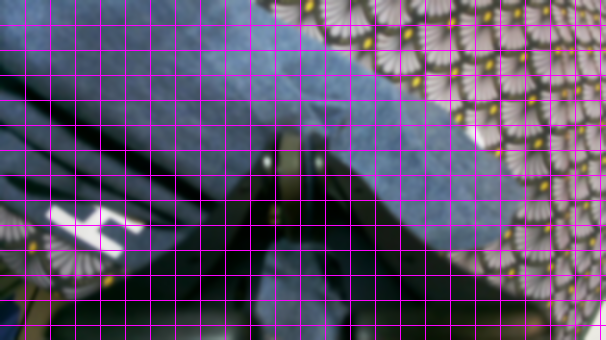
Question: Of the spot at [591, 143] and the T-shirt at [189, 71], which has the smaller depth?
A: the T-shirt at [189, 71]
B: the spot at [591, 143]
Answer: A

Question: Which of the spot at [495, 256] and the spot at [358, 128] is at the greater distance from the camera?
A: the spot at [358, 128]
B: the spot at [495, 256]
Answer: B

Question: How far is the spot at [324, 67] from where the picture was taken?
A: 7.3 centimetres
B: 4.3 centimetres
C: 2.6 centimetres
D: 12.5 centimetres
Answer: D

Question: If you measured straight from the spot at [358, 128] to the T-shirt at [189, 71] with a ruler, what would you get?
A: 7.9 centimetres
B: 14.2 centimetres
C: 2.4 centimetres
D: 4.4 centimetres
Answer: A

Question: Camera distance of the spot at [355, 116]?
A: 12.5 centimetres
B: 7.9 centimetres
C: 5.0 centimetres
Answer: A

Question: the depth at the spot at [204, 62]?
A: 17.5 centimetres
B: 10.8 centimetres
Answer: B

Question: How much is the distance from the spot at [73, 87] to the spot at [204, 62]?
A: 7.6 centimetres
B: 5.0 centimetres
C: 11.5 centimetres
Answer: B

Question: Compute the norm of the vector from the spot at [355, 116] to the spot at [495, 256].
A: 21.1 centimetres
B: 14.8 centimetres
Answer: B

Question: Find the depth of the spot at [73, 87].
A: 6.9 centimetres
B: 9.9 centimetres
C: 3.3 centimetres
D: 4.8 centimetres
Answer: B

